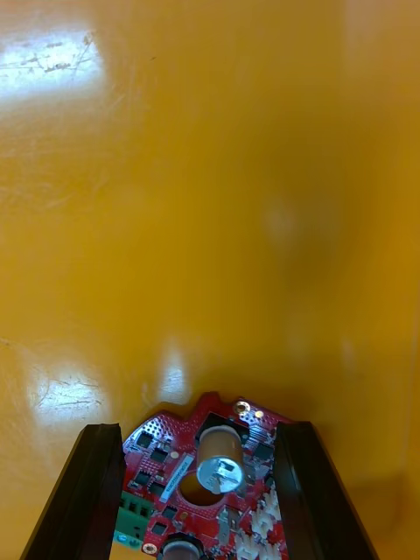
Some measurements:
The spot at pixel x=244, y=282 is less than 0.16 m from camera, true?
Yes

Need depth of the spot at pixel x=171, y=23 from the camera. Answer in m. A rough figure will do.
0.09 m

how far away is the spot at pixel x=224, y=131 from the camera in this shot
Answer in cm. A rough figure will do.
10 cm

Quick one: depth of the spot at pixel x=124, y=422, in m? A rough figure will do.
0.13 m

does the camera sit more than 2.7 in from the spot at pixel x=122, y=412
Yes

